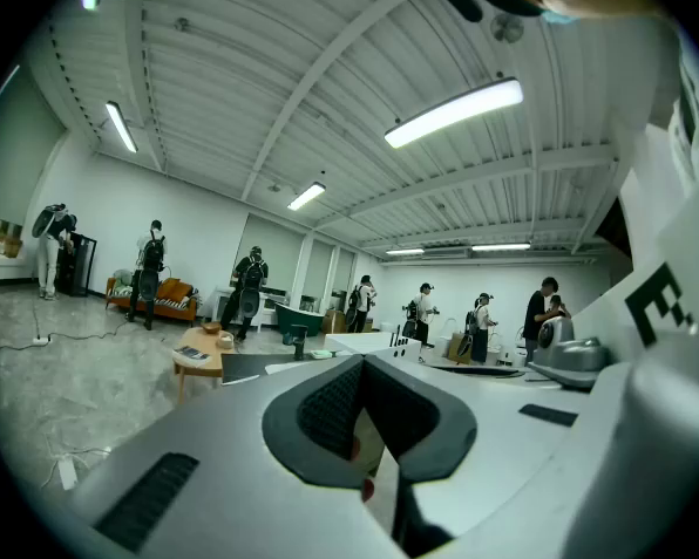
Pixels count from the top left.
pixel (x=316, y=297)-pixel (x=292, y=216) closer to camera: pixel (x=292, y=216)
distance camera to pixel (x=232, y=186): 3.07 meters
point-to-point distance pixel (x=291, y=150)–pixel (x=199, y=274): 2.91 meters
